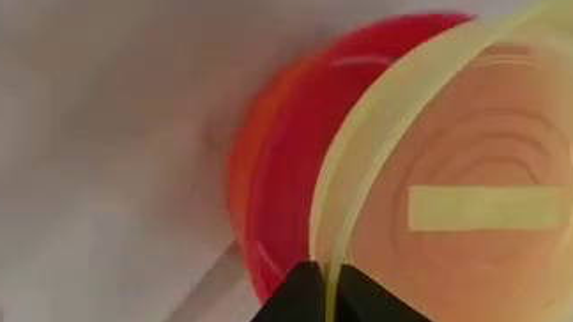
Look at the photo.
For the spot at pixel column 299, row 15 and the spot at pixel column 517, row 245, which is farther from the camera? Tell me briefly. The spot at pixel column 299, row 15.
For the spot at pixel column 110, row 191 and the spot at pixel column 434, row 298, which is farther from the camera? Tell me briefly. The spot at pixel column 110, row 191.
For the spot at pixel column 506, row 200 and the spot at pixel column 395, row 312, which is farther from the camera? Tell me briefly. The spot at pixel column 506, row 200.
Looking at this photo, what's the depth of the spot at pixel column 563, row 271? [millimetres] Answer in a sentence. I'd estimate 154 millimetres.
